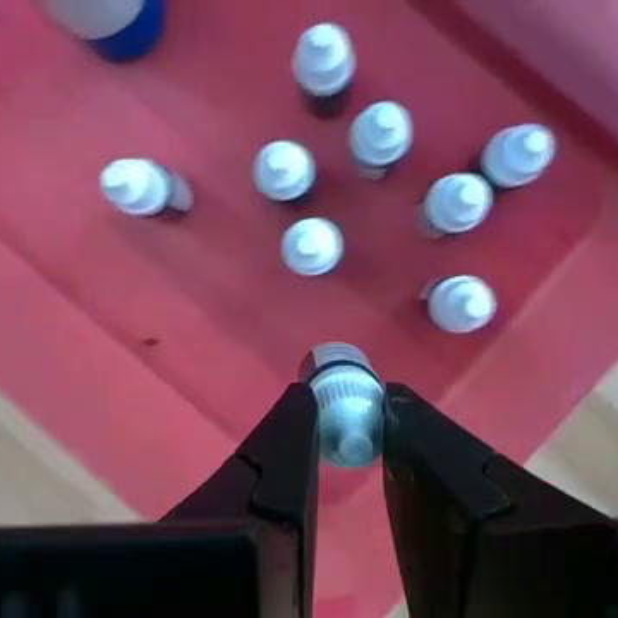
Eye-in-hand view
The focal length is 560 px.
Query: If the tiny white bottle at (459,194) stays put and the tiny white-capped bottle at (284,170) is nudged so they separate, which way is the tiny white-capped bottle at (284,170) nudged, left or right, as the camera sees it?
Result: left
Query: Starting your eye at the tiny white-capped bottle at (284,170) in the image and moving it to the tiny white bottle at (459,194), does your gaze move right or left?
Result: right
